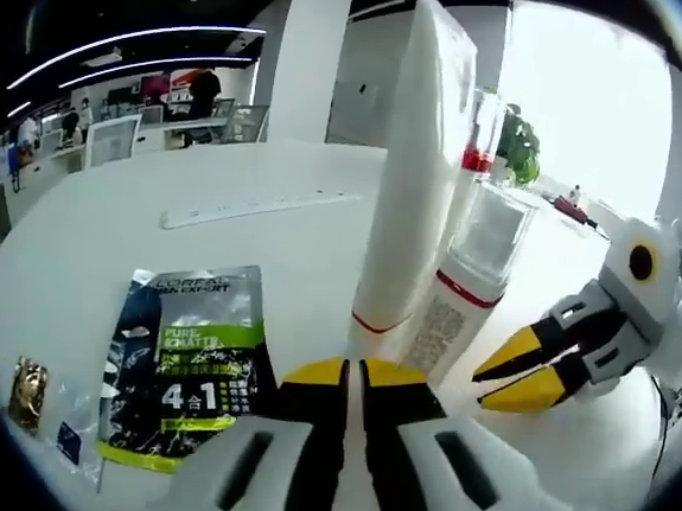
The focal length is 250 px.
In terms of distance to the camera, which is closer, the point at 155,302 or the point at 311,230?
the point at 155,302

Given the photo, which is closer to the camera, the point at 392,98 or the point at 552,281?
the point at 552,281

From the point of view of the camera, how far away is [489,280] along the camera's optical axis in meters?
0.08

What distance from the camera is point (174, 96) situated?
2.72 m

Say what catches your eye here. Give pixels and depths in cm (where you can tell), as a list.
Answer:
- green label (184, 364): 11.7 cm
- white round table (113, 216)

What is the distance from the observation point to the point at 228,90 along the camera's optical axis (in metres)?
4.15

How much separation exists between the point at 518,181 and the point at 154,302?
37.53 inches

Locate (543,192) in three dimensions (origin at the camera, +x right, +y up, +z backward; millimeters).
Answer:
(1155, 349, -1046)

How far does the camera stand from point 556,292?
0.24 m

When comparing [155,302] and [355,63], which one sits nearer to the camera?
[155,302]

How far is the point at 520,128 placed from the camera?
1.925 feet

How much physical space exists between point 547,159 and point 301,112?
2.50 metres

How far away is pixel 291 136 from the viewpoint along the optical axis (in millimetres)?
2499

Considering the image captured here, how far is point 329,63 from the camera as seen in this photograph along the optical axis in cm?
216.6

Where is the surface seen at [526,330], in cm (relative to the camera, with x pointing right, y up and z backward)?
(11.4, -4.8, -12.0)

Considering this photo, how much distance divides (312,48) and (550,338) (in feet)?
9.69

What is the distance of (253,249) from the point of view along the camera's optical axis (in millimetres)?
234

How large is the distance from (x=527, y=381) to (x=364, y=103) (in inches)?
131.13
